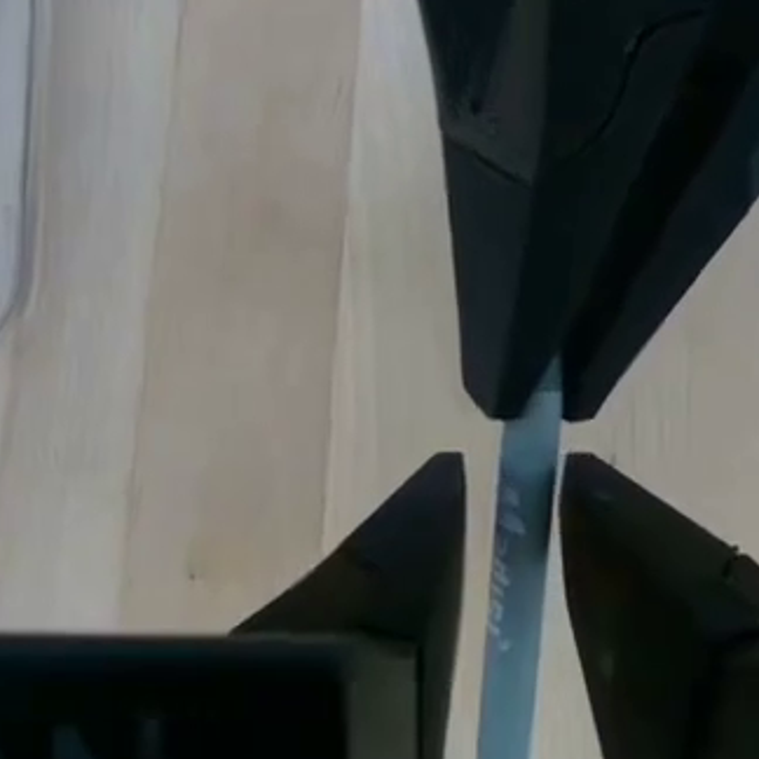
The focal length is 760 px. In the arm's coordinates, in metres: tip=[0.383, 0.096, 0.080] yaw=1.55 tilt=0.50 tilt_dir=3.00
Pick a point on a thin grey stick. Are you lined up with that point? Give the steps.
Thin grey stick: at (516, 565)
Going straight down, the gripper lands at: (516, 493)
Offset right in the image ≈ -0.001 m
Offset up in the image ≈ -0.010 m
Image right, in the arm's axes = (cos(yaw), sin(yaw)) = (cos(1.55), sin(1.55)) = (0.021, 1.000)
Image up, in the arm's axes = (-sin(yaw), cos(yaw)) = (-1.000, 0.021)
Move = offset right × image right + offset up × image up = -0.001 × (0.021, 1.000) + (-0.010) × (-1.000, 0.021) = (0.010, -0.001) m
Goal = tip + move = (0.383, 0.096) + (0.010, -0.001) = (0.393, 0.095) m
Length of the move = √(0.010² + (-0.001)²) = 0.010 m
Lined up (within 0.02 m)? 0.010 < 0.02, so yes
